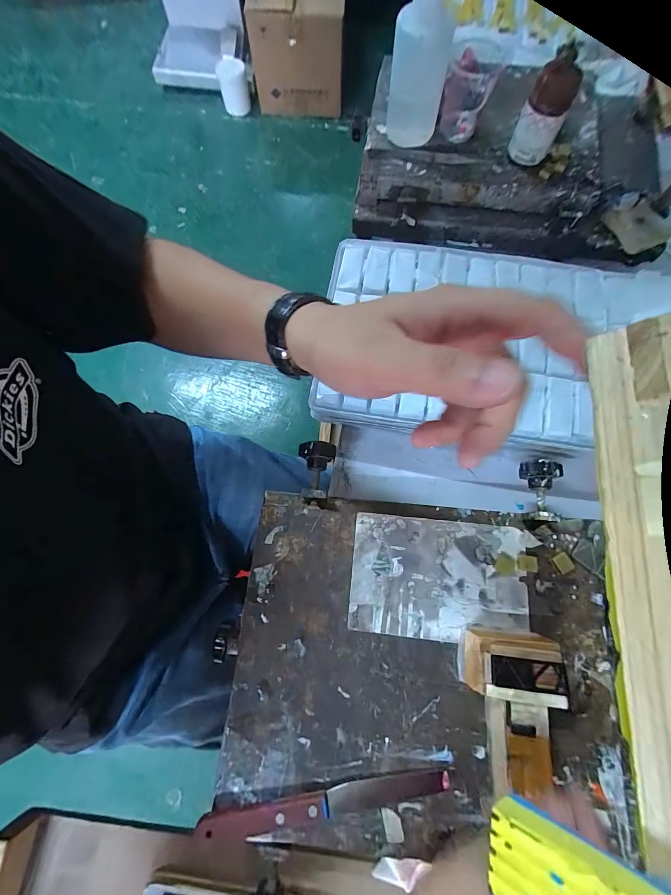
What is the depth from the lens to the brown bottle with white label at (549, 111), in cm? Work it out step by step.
Edge pixels: (576, 44), (519, 165)
Physical span across the view ≈ 15.2 cm
Span in pixels = √((576 − 519)² + (165 − 44)²) = 134 px
Focal length ≈ 340 px
Depth = focal length × physical span / span in pixels = 340 × 15.2 / 134 = 38.6 cm
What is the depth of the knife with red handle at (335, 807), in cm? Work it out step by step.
Edge pixels: (194, 834), (449, 775)
Physical span across the view ≈ 19.0 cm
Span in pixels = √((449 − 194)² + (834 − 775)²) = 262 px
Depth = focal length × physical span / span in pixels = 340 × 19.0 / 262 = 24.7 cm
